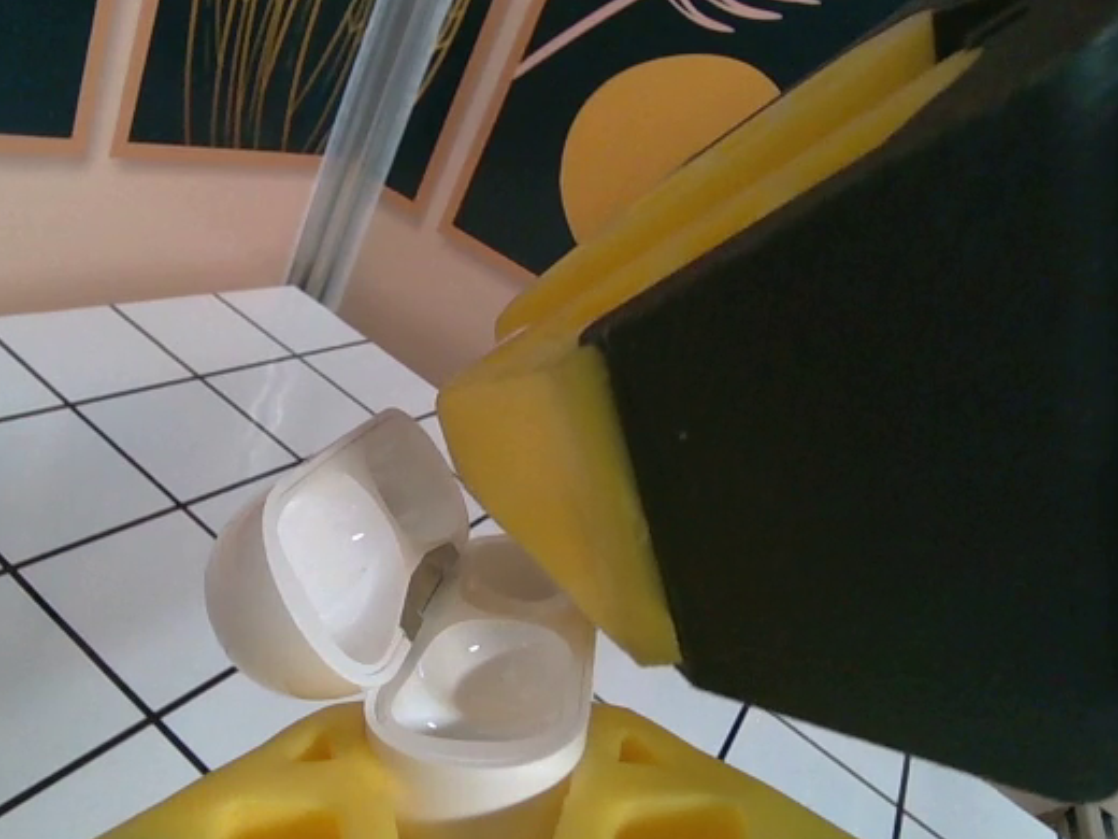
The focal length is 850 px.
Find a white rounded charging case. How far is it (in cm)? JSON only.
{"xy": [349, 584], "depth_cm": 8.7}
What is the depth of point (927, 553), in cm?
6.2
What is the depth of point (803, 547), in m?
0.067
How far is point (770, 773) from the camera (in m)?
0.471
